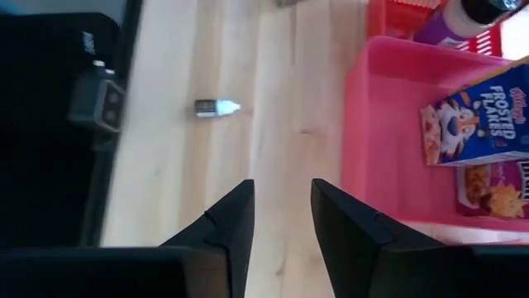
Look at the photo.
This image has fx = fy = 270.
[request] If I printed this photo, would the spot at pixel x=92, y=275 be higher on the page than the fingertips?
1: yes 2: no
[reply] 2
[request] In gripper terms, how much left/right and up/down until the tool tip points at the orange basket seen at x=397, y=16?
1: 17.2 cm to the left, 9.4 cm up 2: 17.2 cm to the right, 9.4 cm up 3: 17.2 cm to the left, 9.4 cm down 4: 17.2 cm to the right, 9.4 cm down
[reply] 2
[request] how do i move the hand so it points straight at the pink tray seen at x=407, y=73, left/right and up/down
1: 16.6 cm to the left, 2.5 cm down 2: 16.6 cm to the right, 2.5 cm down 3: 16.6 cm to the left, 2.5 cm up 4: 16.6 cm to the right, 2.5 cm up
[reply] 4
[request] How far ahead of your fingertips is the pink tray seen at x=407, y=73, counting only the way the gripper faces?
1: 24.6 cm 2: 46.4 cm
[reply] 1
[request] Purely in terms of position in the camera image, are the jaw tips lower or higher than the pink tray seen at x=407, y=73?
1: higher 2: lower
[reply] 2
